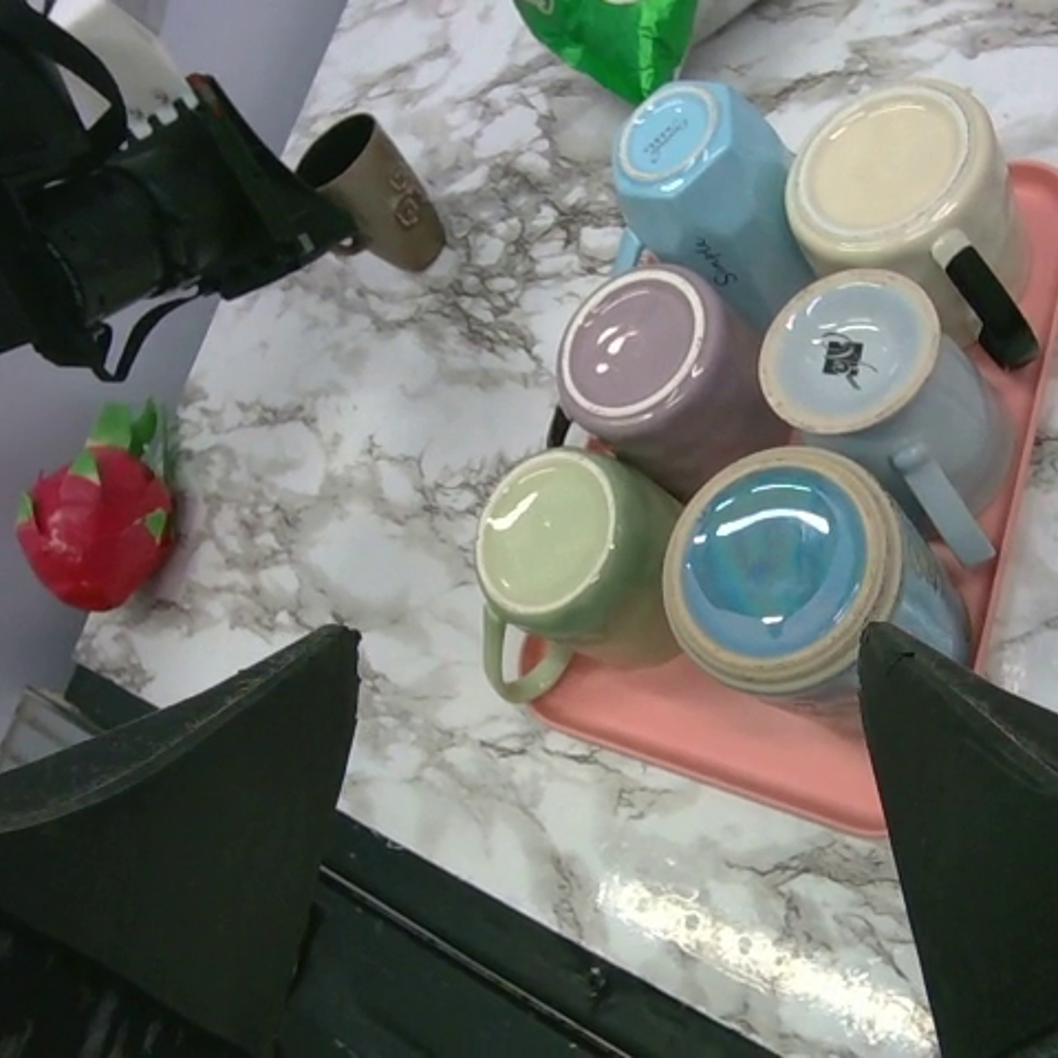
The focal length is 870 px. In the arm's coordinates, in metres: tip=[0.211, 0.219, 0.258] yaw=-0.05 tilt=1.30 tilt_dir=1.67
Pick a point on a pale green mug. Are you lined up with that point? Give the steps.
Pale green mug: pixel (574, 527)
Where the gripper would land, going straight down: (924, 783)
Gap right in the picture ≈ -0.106 m
Gap up in the picture ≈ 0.099 m
Picture right, in the arm's axes = (cos(yaw), sin(yaw)) = (cos(-0.05), sin(-0.05)) = (0.999, -0.050)
Picture up, in the arm's axes = (-sin(yaw), cos(yaw)) = (0.050, 0.999)
Move = gap right * picture right + gap up * picture up = -0.106 * (0.999, -0.050) + 0.099 * (0.050, 0.999) = (-0.101, 0.104) m
Goal = tip + move = (0.211, 0.219) + (-0.101, 0.104) = (0.110, 0.323) m
Distance to move = sqrt((-0.101)^2 + 0.104^2) = 0.145 m
Lined up (within 0.02 m)? 0.145 >= 0.02, so no
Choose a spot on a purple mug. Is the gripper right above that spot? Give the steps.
Purple mug: pixel (657, 358)
Where the gripper would land, going straight down: (924, 783)
Gap right in the picture ≈ -0.065 m
Gap up in the picture ≈ 0.168 m
Picture right, in the arm's axes = (cos(yaw), sin(yaw)) = (cos(-0.05), sin(-0.05)) = (0.999, -0.050)
Picture up, in the arm's axes = (-sin(yaw), cos(yaw)) = (0.050, 0.999)
Move = gap right * picture right + gap up * picture up = -0.065 * (0.999, -0.050) + 0.168 * (0.050, 0.999) = (-0.057, 0.171) m
Goal = tip + move = (0.211, 0.219) + (-0.057, 0.171) = (0.154, 0.390) m
Distance to move = sqrt((-0.057)^2 + 0.171^2) = 0.180 m
Lined up (within 0.02 m)? 0.180 >= 0.02, so no
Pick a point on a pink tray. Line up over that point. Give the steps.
Pink tray: pixel (671, 717)
Where the gripper would land, going straight down: (924, 783)
Gap right in the picture ≈ -0.111 m
Gap up in the picture ≈ 0.036 m
Picture right, in the arm's axes = (cos(yaw), sin(yaw)) = (cos(-0.05), sin(-0.05)) = (0.999, -0.050)
Picture up, in the arm's axes = (-sin(yaw), cos(yaw)) = (0.050, 0.999)
Move = gap right * picture right + gap up * picture up = -0.111 * (0.999, -0.050) + 0.036 * (0.050, 0.999) = (-0.109, 0.042) m
Goal = tip + move = (0.211, 0.219) + (-0.109, 0.042) = (0.102, 0.261) m
Distance to move = sqrt((-0.109)^2 + 0.042^2) = 0.117 m
Already lined up (within 0.02 m)? 0.117 >= 0.02, so no
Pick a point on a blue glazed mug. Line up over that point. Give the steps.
Blue glazed mug: pixel (702, 159)
Where the gripper would land, going straight down: (924, 783)
Gap right in the picture ≈ -0.030 m
Gap up in the picture ≈ 0.236 m
Picture right, in the arm's axes = (cos(yaw), sin(yaw)) = (cos(-0.05), sin(-0.05)) = (0.999, -0.050)
Picture up, in the arm's axes = (-sin(yaw), cos(yaw)) = (0.050, 0.999)
Move = gap right * picture right + gap up * picture up = -0.030 * (0.999, -0.050) + 0.236 * (0.050, 0.999) = (-0.018, 0.237) m
Goal = tip + move = (0.211, 0.219) + (-0.018, 0.237) = (0.193, 0.456) m
Distance to move = sqrt((-0.018)^2 + 0.237^2) = 0.238 m
Already lined up (within 0.02 m)? 0.238 >= 0.02, so no
